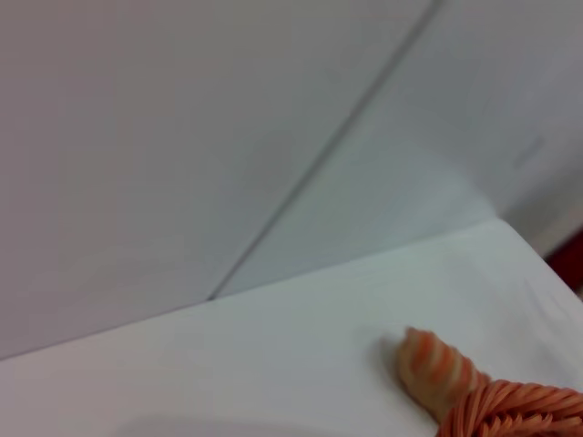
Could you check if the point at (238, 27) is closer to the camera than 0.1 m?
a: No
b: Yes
a: No
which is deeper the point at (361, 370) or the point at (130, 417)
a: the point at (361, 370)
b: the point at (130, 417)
a: the point at (361, 370)
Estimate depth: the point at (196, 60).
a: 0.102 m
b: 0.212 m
b: 0.212 m
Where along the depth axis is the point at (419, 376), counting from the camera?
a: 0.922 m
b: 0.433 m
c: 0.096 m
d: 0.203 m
b: 0.433 m
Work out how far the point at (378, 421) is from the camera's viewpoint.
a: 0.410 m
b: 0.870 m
a: 0.410 m
